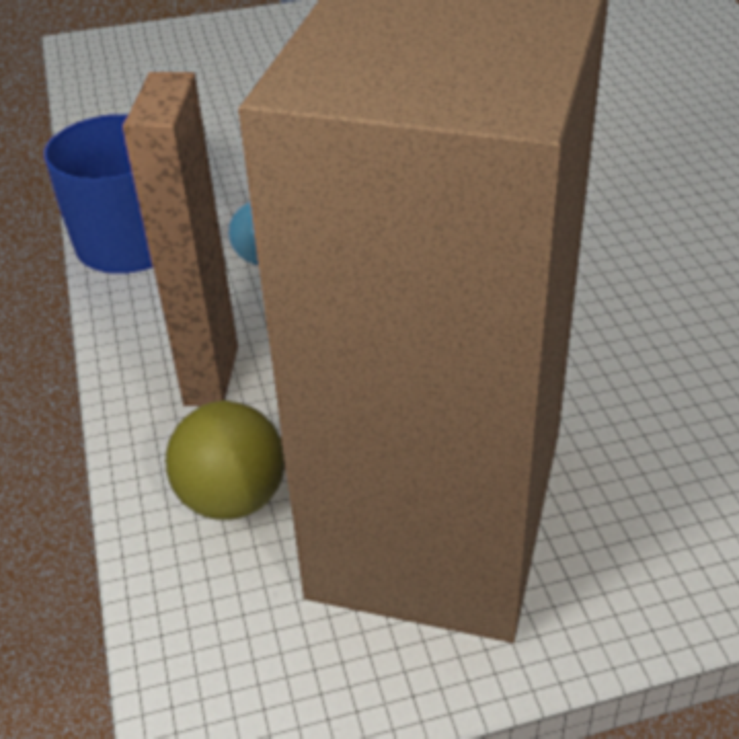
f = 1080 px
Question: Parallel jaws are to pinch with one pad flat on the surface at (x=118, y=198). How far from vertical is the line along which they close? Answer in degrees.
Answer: 89 degrees

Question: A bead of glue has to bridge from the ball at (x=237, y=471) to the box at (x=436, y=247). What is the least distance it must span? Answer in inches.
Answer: 1.0 inches

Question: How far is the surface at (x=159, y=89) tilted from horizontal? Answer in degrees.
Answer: 0 degrees

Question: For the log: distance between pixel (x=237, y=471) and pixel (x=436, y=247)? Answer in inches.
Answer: 7.5 inches

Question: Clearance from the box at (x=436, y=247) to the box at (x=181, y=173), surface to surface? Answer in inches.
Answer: 3.2 inches

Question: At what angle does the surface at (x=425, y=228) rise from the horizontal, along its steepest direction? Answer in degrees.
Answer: 90 degrees

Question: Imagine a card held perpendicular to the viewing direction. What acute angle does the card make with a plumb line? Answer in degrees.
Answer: 42 degrees

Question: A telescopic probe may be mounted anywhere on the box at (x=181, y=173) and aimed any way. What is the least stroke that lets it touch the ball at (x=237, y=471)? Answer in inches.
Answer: 1.5 inches

